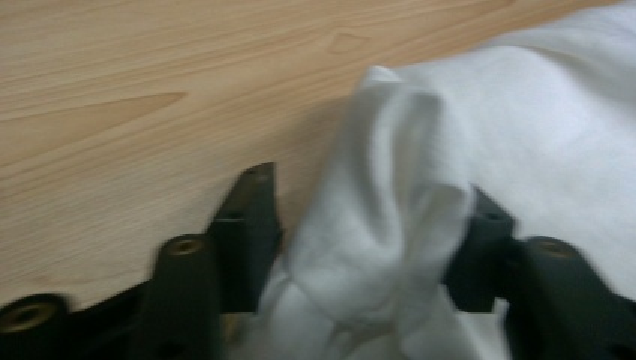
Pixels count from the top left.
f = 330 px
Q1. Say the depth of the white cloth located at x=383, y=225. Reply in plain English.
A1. About 0.091 m from the camera.

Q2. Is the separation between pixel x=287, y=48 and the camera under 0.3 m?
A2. Yes

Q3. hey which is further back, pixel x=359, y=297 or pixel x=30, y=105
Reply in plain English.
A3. Pixel x=30, y=105.

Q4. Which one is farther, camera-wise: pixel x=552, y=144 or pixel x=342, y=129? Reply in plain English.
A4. Pixel x=552, y=144, it's more distant.

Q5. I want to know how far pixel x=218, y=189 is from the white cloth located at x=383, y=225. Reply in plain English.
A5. 0.056 m or so.

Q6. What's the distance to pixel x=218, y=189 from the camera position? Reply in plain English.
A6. The camera is 0.110 m from pixel x=218, y=189.

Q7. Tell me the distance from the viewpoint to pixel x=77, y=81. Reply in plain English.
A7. Maybe 0.121 m.

